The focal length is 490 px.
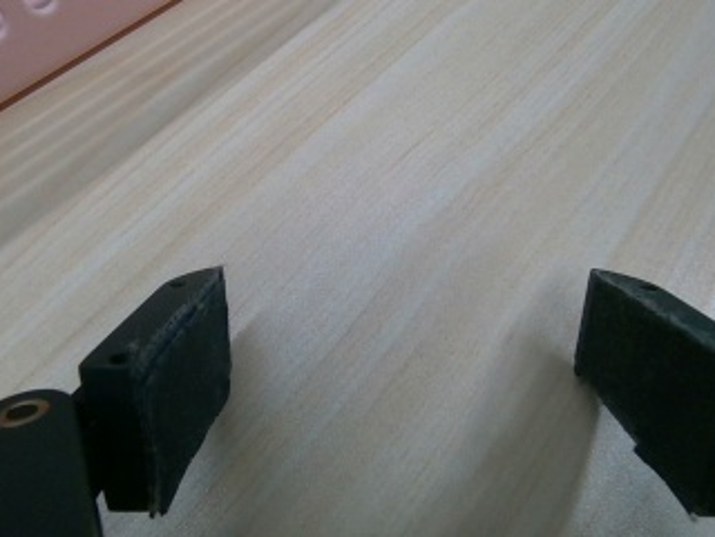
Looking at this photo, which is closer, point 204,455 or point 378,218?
point 204,455

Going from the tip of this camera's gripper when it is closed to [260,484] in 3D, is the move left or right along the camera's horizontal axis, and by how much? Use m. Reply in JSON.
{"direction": "left", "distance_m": 0.030}

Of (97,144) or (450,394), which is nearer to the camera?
(450,394)

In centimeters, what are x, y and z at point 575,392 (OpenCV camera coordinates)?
(4.6, 2.6, 10.3)

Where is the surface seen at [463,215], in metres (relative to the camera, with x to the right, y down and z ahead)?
(0.027, -0.013, 0.124)

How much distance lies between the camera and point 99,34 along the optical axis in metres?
0.147

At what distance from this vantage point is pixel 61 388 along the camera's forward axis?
0.104m

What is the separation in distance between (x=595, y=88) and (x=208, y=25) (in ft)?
0.405

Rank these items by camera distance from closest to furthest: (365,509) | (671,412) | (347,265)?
(671,412) < (365,509) < (347,265)

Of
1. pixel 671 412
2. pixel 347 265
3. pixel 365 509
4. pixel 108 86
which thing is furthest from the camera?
pixel 108 86

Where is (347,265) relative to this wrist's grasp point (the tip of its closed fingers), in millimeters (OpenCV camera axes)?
(-13, -8, 4)

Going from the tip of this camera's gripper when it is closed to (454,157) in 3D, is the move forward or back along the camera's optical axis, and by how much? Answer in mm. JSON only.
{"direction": "forward", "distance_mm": 19}

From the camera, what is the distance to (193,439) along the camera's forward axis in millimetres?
75

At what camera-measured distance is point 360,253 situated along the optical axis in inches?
4.67

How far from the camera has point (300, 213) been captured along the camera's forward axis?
0.124 metres

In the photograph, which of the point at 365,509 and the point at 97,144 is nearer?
the point at 365,509

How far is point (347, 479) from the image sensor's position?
9.5 cm

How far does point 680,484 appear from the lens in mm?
68

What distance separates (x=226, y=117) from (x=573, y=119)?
100 millimetres

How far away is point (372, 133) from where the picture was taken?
0.137 m

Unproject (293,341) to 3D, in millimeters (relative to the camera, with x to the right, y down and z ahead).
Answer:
(-14, 16, 108)

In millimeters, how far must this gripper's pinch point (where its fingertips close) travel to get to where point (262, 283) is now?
33

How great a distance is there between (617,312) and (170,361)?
7.1 cm

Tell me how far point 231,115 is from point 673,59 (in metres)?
0.138

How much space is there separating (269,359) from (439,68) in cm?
10.2

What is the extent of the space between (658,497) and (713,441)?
0.131 feet

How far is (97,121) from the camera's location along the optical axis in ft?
0.454
